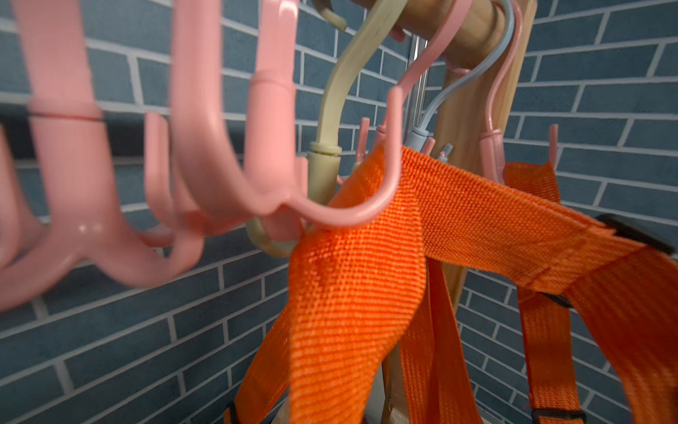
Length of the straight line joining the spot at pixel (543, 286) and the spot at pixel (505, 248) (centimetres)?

They're about 2.2 cm apart.

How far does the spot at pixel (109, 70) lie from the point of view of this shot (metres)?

Close to 0.212 m.

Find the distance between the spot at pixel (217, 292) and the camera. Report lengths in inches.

Close to 13.3 in.

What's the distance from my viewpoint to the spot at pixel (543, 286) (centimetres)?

It's about 10.2 cm away.

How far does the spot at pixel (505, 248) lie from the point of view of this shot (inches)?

Roughly 3.9 in from the viewpoint.

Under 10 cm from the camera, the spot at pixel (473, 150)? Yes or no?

no

